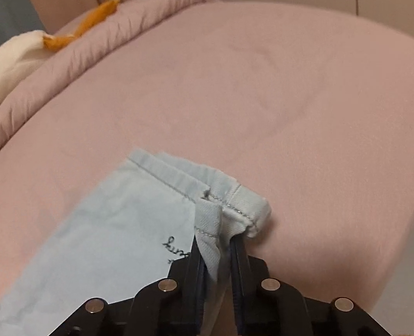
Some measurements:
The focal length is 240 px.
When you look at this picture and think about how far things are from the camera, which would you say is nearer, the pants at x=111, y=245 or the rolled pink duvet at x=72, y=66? The pants is closer to the camera.
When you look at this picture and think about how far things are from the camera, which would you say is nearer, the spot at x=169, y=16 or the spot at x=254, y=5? The spot at x=254, y=5 is closer to the camera.
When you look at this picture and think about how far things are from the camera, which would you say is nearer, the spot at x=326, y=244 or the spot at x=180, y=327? The spot at x=180, y=327 is closer to the camera.
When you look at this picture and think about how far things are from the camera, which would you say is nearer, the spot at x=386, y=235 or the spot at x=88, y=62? The spot at x=386, y=235 is closer to the camera.
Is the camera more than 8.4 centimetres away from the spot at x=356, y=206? Yes.
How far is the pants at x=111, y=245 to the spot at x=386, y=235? My estimate is 18.6 centimetres.
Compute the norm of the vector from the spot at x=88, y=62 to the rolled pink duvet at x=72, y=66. Around 4.3 centimetres.
